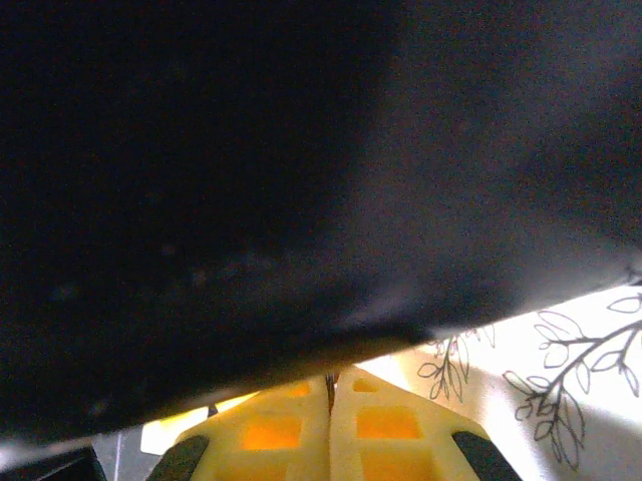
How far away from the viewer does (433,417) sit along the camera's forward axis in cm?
6.7

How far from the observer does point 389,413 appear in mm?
71

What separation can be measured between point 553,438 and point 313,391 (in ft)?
0.136

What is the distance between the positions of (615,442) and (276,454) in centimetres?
4.6

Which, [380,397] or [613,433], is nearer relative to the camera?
[613,433]

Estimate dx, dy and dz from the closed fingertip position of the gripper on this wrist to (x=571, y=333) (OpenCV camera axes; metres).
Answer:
(0.033, -0.023, -0.039)

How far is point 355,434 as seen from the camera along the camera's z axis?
6.3cm

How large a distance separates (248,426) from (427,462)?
0.031 metres

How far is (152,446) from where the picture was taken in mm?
97

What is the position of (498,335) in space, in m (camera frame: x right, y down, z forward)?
(0.030, 0.016, 0.066)

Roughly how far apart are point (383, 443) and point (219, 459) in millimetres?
25

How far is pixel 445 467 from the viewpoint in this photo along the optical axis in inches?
2.16

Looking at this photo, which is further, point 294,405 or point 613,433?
point 294,405

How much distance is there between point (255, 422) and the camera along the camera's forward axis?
0.231 feet

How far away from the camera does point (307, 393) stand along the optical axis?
77 mm

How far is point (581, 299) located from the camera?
5.2 centimetres

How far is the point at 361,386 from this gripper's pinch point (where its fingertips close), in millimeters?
15

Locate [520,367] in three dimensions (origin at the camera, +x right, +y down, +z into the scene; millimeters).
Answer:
(32, 21, 63)

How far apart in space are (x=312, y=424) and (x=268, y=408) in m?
0.010

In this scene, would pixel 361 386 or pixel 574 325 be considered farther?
pixel 361 386

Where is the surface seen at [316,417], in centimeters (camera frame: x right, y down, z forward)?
(-0.1, 3.1, 6.8)

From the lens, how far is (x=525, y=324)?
61 millimetres
